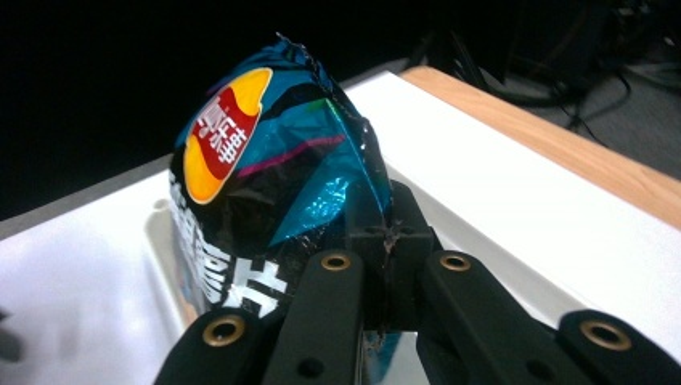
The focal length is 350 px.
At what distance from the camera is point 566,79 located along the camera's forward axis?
1.297 meters

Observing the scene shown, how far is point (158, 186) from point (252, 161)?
0.311 meters

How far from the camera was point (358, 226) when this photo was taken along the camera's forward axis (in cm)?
8.3

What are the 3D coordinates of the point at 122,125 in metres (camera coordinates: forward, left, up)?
(1.046, 0.654, 0.200)

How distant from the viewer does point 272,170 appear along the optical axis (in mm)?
111

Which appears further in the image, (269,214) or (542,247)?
(542,247)

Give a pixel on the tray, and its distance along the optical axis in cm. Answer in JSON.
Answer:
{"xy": [161, 233], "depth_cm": 29.9}

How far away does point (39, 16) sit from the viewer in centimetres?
82.0

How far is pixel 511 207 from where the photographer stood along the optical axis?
0.304 m

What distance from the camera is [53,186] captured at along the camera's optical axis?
1.065 m

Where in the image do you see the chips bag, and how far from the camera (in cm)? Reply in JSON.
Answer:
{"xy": [265, 169], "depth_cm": 11.2}

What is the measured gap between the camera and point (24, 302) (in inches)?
11.62

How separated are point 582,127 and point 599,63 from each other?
292 mm

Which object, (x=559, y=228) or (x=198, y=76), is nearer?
(x=559, y=228)

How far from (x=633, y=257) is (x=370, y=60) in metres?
1.193

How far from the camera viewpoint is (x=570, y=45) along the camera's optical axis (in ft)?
3.957

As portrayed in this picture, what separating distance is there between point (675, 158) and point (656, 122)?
192 mm

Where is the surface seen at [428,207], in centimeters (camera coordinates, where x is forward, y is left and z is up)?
(28.3, -7.1, -1.3)

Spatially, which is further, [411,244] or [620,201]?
[620,201]
